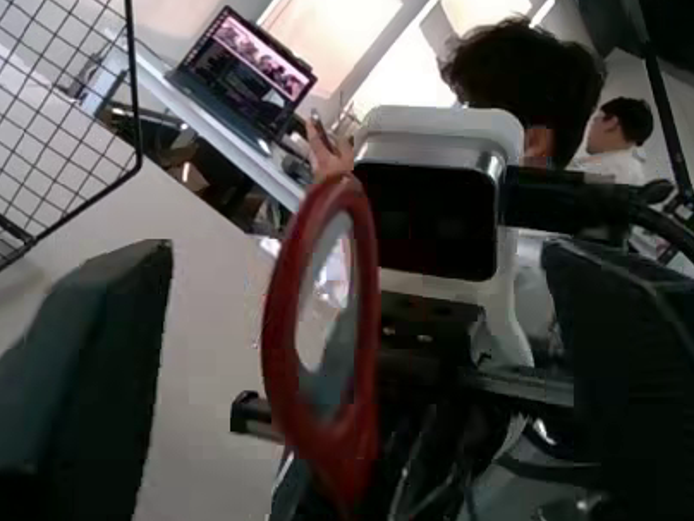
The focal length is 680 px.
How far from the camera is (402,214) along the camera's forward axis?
191 mm

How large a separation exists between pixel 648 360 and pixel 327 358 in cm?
5.5

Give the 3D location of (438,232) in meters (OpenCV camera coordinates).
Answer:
(0.025, -0.008, 0.191)

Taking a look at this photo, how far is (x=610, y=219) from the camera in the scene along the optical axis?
18.2cm

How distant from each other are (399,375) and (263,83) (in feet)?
4.696

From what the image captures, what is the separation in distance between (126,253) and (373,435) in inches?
2.50

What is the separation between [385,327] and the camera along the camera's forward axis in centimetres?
19.2

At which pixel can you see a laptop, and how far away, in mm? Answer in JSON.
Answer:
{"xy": [246, 74], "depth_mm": 1535}

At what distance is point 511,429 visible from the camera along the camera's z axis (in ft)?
0.622

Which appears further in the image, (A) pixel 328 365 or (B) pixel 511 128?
(B) pixel 511 128

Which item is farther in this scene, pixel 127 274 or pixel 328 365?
pixel 328 365

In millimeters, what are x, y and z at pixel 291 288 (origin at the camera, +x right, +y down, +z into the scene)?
(-7, 3, 88)

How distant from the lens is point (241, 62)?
1.530 meters

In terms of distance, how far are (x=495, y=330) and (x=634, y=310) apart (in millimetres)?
124

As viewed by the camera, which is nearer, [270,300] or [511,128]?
[270,300]

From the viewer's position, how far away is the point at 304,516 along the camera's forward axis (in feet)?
0.407

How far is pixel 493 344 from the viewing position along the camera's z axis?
0.203 metres

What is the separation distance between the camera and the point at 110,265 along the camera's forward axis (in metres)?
0.083
